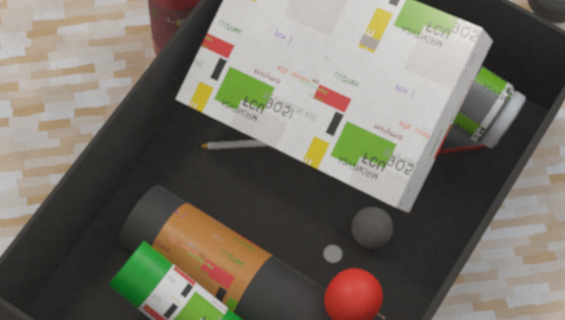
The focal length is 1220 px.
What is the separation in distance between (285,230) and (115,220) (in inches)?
7.94

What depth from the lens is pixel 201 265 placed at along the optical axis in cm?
133.7

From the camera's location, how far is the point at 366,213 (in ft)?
4.632

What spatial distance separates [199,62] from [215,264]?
0.228 metres

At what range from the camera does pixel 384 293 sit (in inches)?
55.93

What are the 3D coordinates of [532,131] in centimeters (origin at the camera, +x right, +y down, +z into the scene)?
(30.8, -3.5, 151.2)

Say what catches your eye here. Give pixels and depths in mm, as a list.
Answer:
- box [335, 71]: 1312 mm
- ball [372, 228]: 1403 mm

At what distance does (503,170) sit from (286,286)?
334mm

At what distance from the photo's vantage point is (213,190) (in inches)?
57.64

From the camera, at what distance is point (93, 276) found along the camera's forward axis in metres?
1.414

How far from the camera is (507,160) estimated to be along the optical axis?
1495 mm

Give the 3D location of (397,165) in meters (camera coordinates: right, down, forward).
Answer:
(0.120, 0.005, 1.272)

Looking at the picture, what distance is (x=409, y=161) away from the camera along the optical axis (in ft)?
4.161

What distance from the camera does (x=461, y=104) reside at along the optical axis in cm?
137.1
